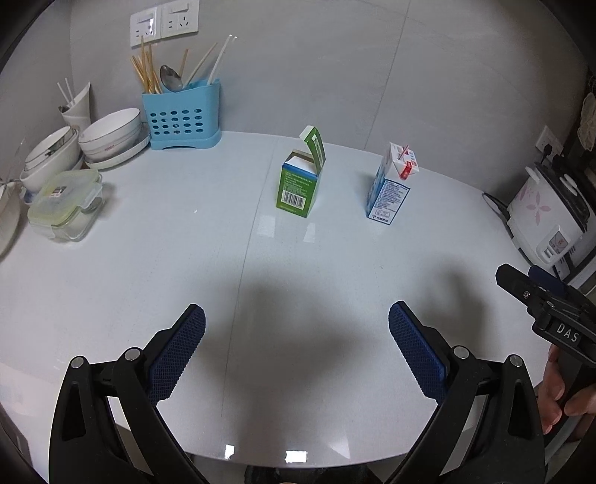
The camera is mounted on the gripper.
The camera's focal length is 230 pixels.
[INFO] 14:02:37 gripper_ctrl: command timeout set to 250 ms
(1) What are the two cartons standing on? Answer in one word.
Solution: Countertop
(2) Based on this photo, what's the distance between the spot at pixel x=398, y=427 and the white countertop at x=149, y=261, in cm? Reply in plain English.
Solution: ~34.4 centimeters
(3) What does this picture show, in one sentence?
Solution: A pale kitchen counter with two cartons, stacked dishes, a utensil basket and a white appliance, seen from above a pair of dark gripper jaws.
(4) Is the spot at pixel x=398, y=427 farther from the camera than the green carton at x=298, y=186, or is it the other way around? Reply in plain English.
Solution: That's the green carton at x=298, y=186.
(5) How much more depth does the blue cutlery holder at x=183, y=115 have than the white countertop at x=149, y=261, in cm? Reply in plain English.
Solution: Around 10.1 centimeters, I think.
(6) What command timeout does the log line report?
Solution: 250 ms
